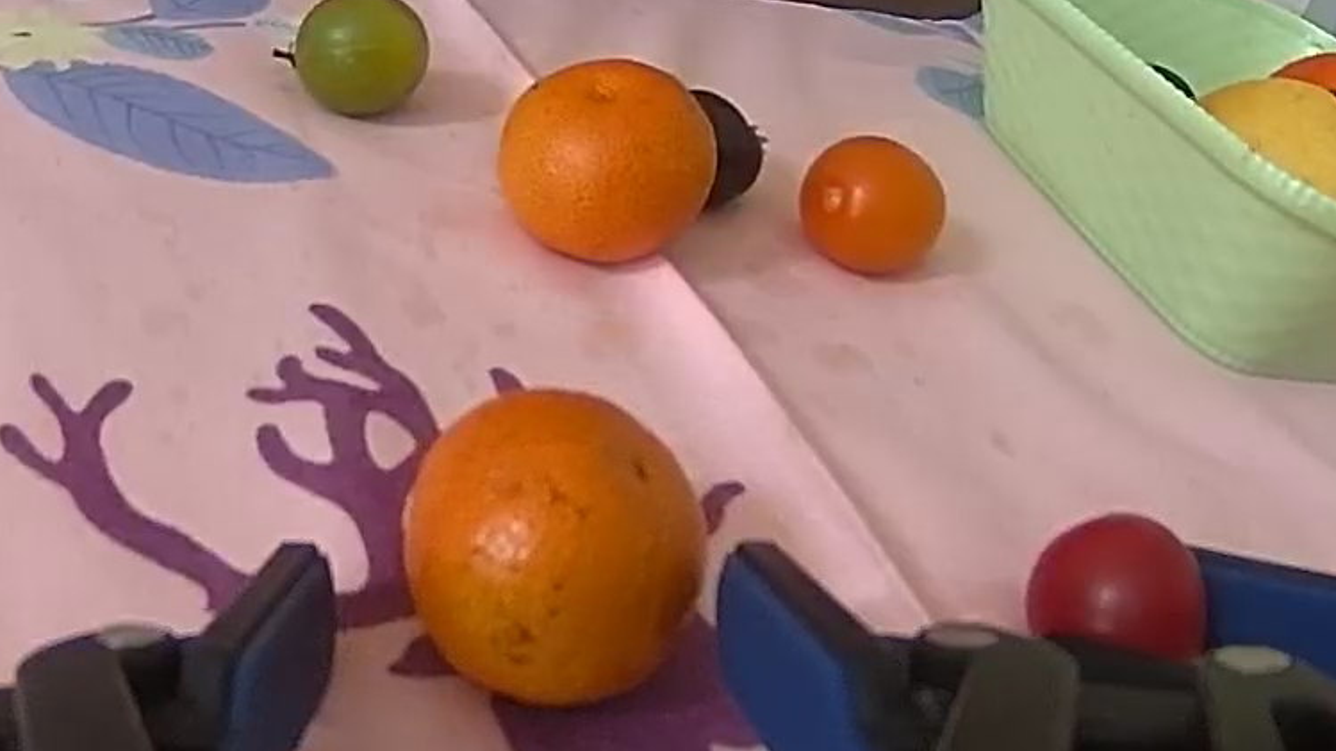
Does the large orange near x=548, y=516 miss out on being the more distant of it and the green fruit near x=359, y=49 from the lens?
Yes.
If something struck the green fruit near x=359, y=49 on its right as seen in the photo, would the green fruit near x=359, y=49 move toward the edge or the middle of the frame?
The edge.
